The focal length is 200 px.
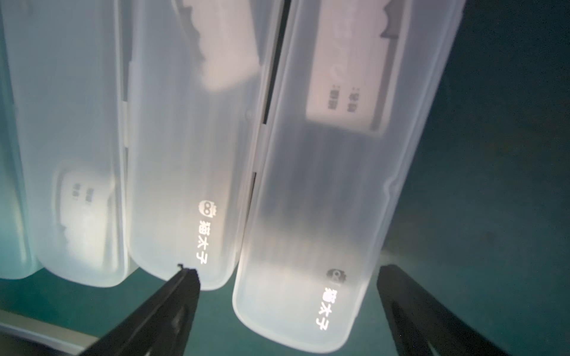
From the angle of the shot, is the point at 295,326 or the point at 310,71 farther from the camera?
the point at 295,326

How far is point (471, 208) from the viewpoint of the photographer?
113mm

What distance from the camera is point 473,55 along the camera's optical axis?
10.1 centimetres

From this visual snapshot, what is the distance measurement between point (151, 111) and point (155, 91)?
1.1 cm

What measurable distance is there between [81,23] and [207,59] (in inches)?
2.97

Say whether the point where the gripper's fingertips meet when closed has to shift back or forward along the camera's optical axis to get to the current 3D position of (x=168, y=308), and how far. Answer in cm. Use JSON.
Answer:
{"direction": "back", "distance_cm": 2.0}

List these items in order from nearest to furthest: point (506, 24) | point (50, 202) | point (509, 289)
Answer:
point (506, 24)
point (509, 289)
point (50, 202)

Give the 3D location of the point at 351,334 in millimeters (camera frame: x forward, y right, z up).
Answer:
(138, 47, -104)

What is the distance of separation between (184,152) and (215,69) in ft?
0.156

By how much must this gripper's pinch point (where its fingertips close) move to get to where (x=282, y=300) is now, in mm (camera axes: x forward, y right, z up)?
(32, -6, -24)

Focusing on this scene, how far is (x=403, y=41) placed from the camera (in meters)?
0.094

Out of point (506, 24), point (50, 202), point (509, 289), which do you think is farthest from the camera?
point (50, 202)

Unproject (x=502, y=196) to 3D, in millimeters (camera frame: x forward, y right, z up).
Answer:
(110, 121, -12)

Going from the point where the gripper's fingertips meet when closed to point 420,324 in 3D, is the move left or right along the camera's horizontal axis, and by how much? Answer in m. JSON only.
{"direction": "right", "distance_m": 0.046}

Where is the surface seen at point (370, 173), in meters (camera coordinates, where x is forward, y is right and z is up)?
(0.106, 0.046, 0.000)

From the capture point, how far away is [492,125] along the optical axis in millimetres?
105

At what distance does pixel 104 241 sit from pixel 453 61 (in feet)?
0.774

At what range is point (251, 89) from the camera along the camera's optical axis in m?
0.108

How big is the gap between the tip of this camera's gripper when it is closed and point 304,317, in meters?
0.047

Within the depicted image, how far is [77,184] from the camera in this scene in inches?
5.18

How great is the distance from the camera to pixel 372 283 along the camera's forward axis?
0.129 m

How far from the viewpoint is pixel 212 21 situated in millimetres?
105

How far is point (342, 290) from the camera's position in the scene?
0.391 ft

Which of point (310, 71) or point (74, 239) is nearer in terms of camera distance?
point (310, 71)

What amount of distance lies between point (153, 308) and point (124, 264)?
10.1 cm

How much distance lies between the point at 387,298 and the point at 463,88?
10.7 centimetres

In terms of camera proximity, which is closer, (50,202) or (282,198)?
(282,198)
